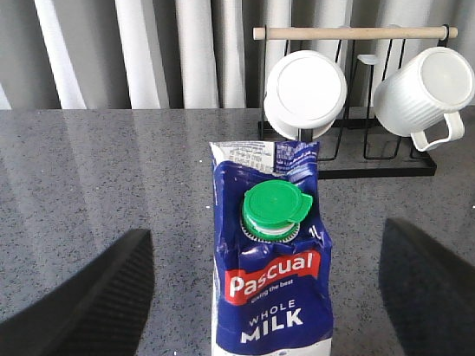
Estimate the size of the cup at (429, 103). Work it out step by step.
Physical size ≈ 11.5 cm
Edge pixels: (391, 132), (473, 71)
Size in pixels = √((473 − 391)² + (132 − 71)²) = 102 px
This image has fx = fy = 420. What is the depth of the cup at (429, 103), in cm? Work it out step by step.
Depth = focal length × physical size / size in pixels = 420 × 11.5 / 102 = 47.4 cm
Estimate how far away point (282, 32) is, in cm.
49.3
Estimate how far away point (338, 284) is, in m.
0.41
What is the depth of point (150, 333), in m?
0.36
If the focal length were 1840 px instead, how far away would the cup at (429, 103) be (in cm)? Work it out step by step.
Depth = focal length × physical size / size in pixels = 1840 × 11.5 / 102 = 207.5 cm
